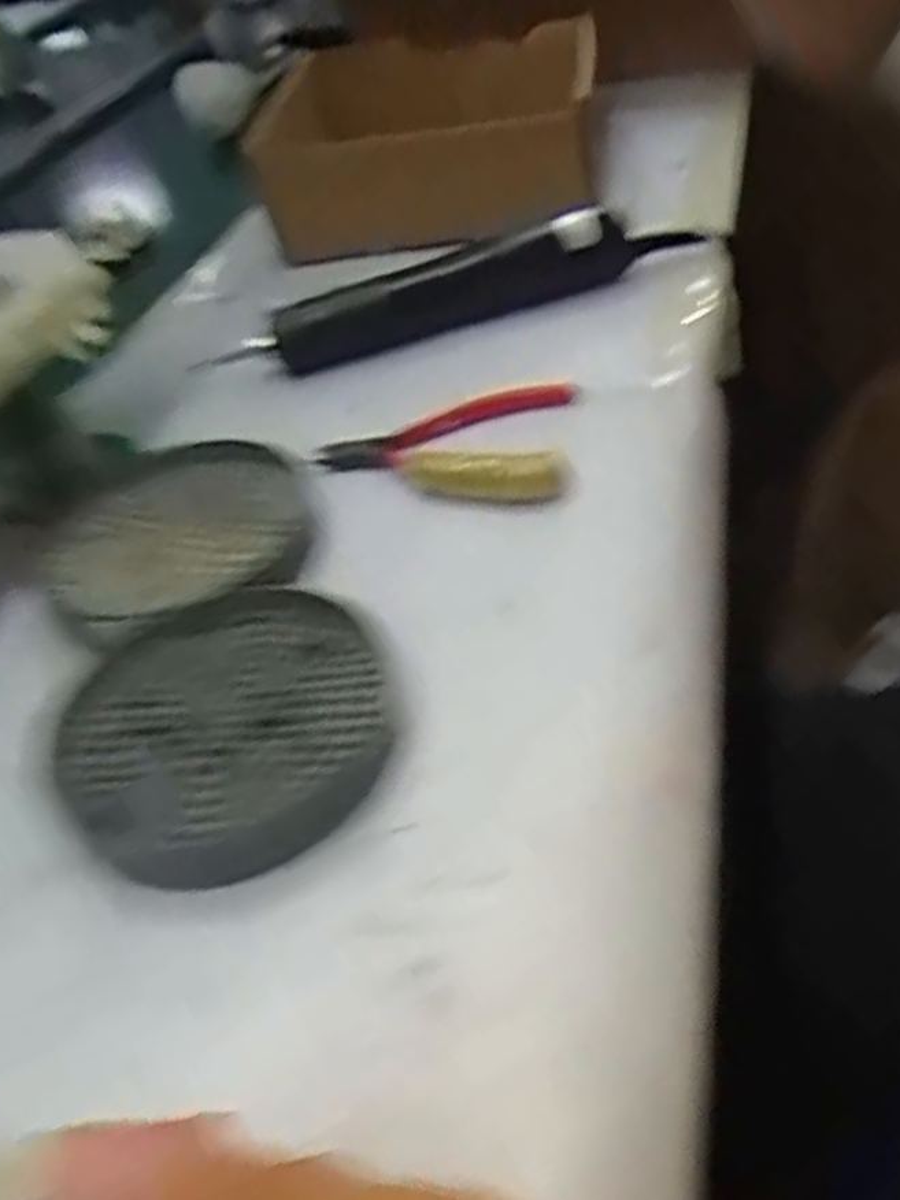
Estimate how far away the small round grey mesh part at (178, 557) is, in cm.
42.4
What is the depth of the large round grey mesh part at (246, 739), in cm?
34.8
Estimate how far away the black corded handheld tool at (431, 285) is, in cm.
54.7
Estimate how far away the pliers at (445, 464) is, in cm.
45.8
